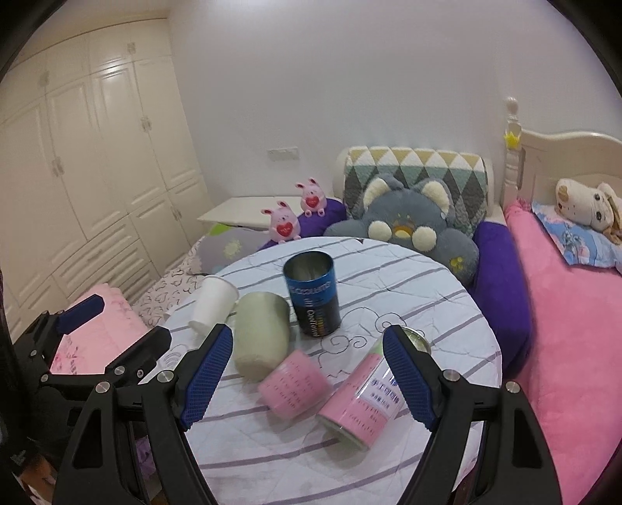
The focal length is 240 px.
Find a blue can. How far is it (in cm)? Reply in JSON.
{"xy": [313, 297], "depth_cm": 29.0}
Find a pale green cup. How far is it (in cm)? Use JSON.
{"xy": [261, 336], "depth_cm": 28.3}
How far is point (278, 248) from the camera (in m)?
0.562
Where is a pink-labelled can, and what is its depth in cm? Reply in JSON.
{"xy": [364, 400], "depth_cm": 18.6}
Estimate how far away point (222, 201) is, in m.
2.004
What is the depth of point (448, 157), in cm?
83.9
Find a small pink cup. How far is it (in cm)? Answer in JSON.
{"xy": [294, 383], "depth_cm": 23.1}
